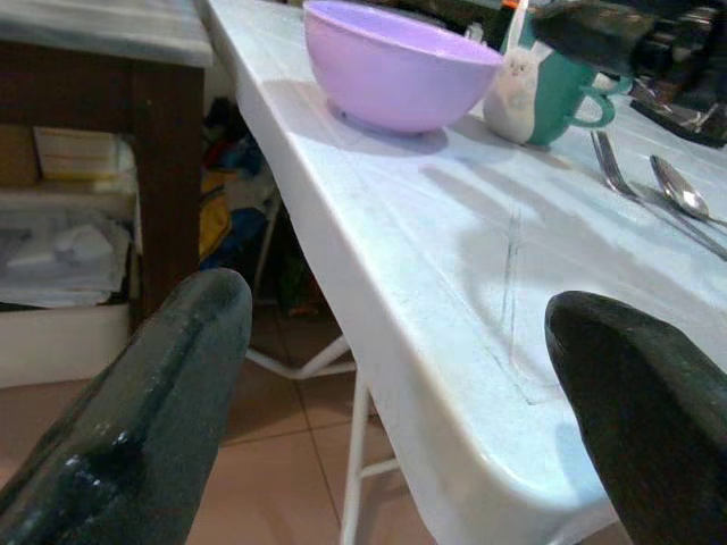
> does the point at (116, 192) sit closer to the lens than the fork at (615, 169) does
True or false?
False
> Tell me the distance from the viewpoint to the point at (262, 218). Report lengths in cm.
86.0 centimeters.
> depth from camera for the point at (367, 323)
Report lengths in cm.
Roughly 19.1 centimeters.
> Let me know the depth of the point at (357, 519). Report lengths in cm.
Estimated at 73.2 centimeters.
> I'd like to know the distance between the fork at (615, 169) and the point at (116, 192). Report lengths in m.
Close to 0.874 meters.
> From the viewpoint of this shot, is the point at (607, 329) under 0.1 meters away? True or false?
True
